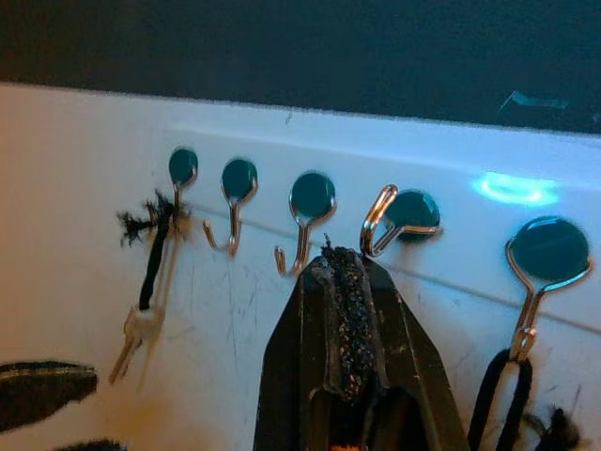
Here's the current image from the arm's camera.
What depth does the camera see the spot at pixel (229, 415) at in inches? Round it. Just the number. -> 7
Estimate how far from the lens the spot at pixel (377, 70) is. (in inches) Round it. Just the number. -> 6
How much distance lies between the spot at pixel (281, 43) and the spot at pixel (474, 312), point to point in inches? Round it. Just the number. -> 6
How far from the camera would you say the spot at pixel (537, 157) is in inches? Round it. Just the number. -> 5
